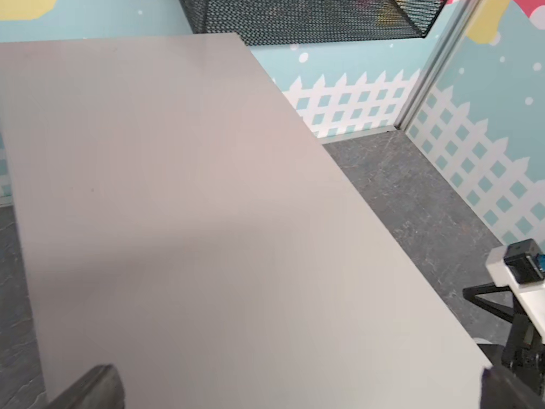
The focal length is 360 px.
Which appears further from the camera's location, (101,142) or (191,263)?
(101,142)

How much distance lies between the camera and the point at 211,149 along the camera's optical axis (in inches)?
10.46

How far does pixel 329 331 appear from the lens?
0.20 meters

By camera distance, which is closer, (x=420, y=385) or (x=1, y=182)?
(x=420, y=385)

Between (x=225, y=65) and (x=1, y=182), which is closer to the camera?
(x=225, y=65)

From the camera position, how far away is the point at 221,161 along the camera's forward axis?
261 millimetres

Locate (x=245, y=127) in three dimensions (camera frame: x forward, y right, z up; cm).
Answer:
(28.9, -2.1, 5.9)

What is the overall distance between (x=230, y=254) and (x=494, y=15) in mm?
827

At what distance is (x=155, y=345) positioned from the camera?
0.18m

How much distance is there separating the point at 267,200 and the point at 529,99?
29.09 inches

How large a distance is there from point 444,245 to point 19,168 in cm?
74.2

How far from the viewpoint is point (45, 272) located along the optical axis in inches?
7.50

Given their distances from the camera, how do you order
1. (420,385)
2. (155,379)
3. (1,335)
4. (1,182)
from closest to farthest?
(155,379) → (420,385) → (1,335) → (1,182)

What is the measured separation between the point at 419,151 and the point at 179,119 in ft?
2.63

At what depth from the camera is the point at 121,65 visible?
0.30 metres

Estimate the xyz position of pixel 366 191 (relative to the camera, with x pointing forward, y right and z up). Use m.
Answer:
(0.796, 0.212, 0.030)

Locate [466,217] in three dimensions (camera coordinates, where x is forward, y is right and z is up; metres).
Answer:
(0.815, 0.452, -0.027)

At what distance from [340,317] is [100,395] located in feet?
0.47

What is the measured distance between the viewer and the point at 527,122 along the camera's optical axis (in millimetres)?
723

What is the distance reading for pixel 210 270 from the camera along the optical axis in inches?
8.28

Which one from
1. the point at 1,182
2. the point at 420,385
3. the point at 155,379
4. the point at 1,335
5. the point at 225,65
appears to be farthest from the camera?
the point at 1,182

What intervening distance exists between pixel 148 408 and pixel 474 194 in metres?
0.91

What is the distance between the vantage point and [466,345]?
0.21 meters
